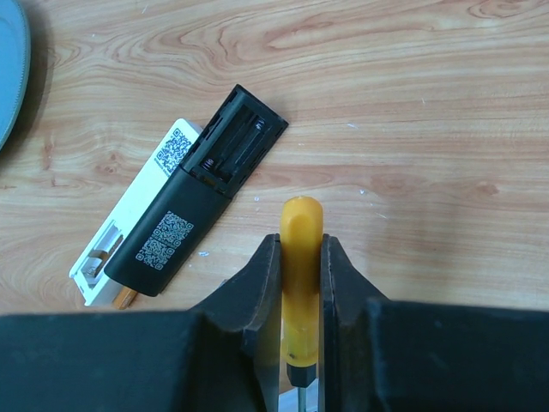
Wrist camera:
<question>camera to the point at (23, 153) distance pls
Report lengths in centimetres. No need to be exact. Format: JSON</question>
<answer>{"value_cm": 38}</answer>
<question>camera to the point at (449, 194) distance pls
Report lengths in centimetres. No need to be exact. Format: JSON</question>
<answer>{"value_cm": 18}</answer>
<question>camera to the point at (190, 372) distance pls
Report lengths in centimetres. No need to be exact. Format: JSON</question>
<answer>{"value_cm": 4}</answer>
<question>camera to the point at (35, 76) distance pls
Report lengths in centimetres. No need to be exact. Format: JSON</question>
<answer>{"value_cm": 38}</answer>
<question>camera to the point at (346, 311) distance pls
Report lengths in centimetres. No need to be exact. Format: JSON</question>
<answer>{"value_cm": 8}</answer>
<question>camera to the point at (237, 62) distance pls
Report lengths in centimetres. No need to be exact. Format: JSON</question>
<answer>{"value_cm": 26}</answer>
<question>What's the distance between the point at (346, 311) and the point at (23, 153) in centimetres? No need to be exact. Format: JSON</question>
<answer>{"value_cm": 40}</answer>
